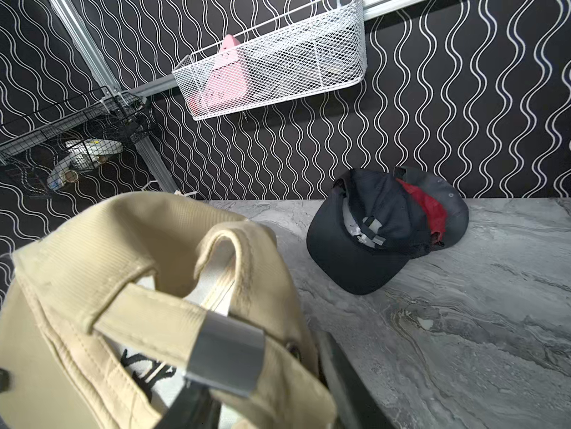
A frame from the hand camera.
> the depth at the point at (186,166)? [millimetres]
Around 879 millimetres
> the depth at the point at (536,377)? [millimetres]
Around 319 millimetres
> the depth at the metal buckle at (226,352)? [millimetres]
Around 68 millimetres
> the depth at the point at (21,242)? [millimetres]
Around 574 millimetres
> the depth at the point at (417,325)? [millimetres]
Around 396 millimetres
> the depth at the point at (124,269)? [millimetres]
Around 102 millimetres
